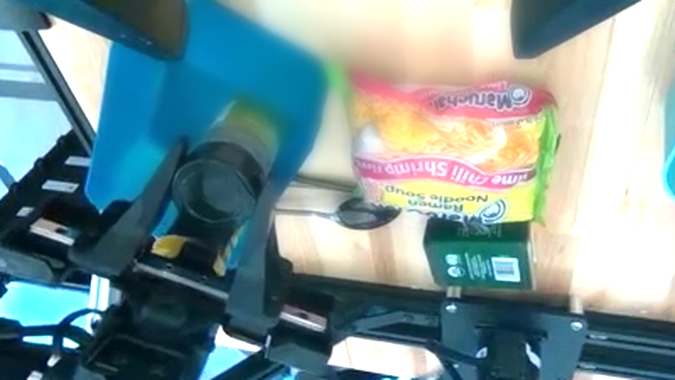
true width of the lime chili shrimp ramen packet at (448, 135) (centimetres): 13.2
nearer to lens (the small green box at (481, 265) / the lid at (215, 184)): lid
